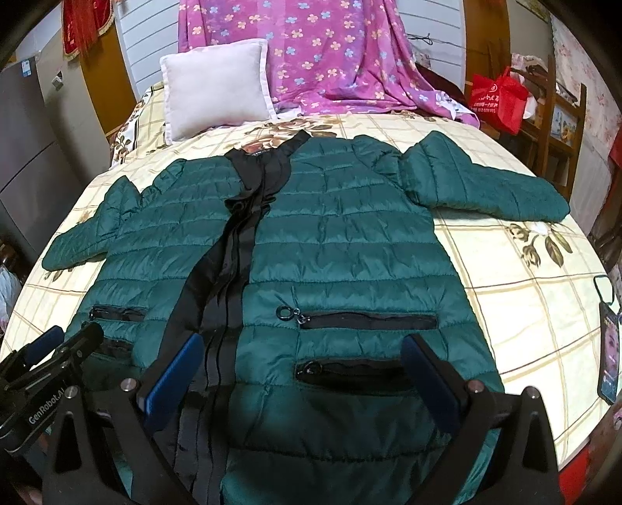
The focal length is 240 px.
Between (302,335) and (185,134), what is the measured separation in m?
0.848

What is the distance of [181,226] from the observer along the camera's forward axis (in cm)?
27.7

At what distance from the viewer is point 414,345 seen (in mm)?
93

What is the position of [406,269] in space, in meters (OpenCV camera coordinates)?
(0.093, 0.004, 0.194)

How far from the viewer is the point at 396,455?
0.313 ft

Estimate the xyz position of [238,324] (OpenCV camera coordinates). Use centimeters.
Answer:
(-4.9, 4.6, 17.9)

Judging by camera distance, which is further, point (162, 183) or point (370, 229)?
point (162, 183)

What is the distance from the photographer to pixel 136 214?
1.041ft

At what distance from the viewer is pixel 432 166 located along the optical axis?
25.1 centimetres

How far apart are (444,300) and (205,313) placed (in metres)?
0.201

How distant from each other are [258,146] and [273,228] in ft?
1.113

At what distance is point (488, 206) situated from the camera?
23.7 cm

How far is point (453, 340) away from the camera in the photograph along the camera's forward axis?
0.147 m

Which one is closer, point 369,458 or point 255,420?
point 369,458

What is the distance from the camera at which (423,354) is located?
0.280 ft

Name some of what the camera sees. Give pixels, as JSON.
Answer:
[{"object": "red bag", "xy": [499, 98]}, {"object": "phone", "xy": [608, 350]}]

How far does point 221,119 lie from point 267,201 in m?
0.634

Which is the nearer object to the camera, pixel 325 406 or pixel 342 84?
pixel 325 406
